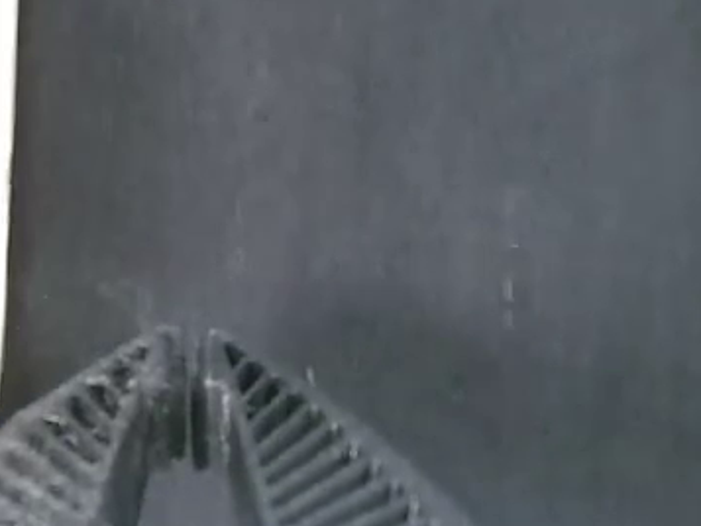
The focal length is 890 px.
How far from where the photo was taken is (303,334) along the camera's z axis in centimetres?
15.1

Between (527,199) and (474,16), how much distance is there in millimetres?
34

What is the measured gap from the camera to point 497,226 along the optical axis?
0.513 feet

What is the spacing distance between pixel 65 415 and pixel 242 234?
5.3cm

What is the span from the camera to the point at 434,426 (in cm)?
15.0

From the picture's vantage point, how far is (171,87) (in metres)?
0.157

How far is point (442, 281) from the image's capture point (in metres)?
0.154

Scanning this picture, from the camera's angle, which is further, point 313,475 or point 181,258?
point 181,258

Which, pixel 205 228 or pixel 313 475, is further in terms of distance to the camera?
pixel 205 228

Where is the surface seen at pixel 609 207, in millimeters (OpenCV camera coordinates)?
(43, -10, 158)

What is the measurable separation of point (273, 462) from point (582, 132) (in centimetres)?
8.7

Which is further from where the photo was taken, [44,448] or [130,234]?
[130,234]

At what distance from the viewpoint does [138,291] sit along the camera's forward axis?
0.151 meters

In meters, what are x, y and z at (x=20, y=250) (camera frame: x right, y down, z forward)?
(-0.058, -0.002, 0.151)

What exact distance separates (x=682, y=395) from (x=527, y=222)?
0.120 feet

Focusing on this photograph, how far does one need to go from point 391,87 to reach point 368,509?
8.5cm

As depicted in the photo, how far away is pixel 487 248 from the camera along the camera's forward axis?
0.511 ft

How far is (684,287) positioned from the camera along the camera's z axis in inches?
6.16

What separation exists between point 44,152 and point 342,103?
0.178 ft

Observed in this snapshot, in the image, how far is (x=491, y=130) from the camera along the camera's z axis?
159 mm

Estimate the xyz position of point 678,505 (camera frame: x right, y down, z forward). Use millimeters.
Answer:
(51, 38, 151)
